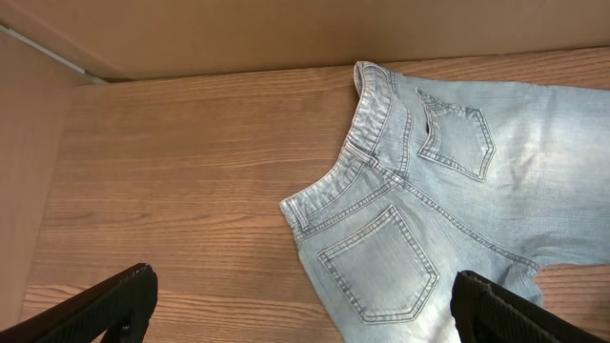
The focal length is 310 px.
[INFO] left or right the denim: Right.
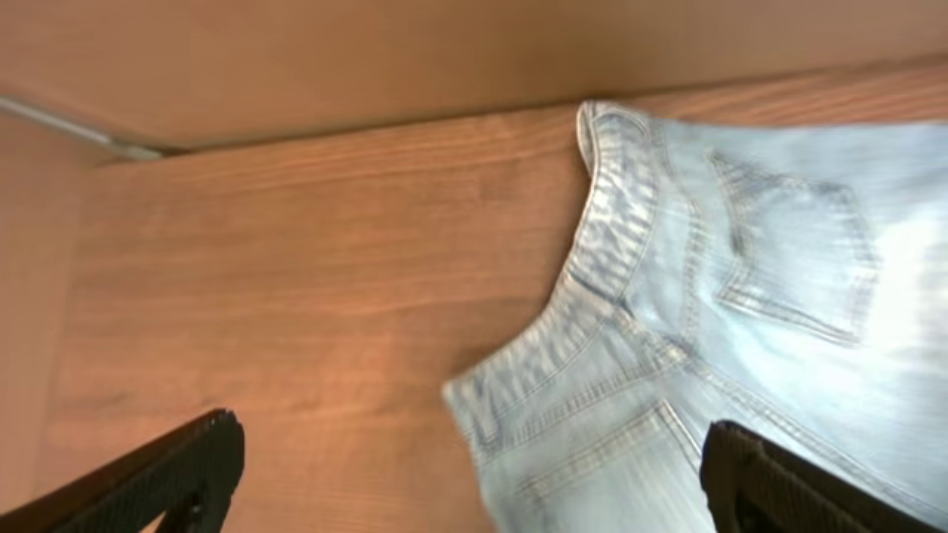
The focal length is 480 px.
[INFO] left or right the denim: Right.
